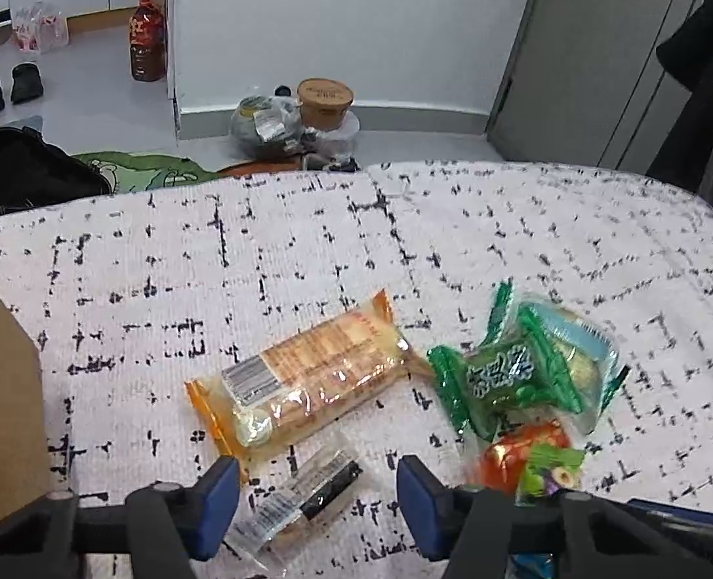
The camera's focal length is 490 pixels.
### Let me know whether the long orange cracker pack at (303, 378) is farther from the camera than 0.079 m.
yes

### Give me the direct distance from the dark bottle at (147, 40) to the teal label at (585, 352).
1.517 m

### Can you tell how far the dark bottle at (147, 40) is from the camera?
1.269 m

### which is nearer, the teal label at (585, 352) or the orange-red packet at (523, 454)
the orange-red packet

### Does the green wrapped snack at (506, 375) or the dark bar at (301, 501) sit farther from the camera?
the green wrapped snack

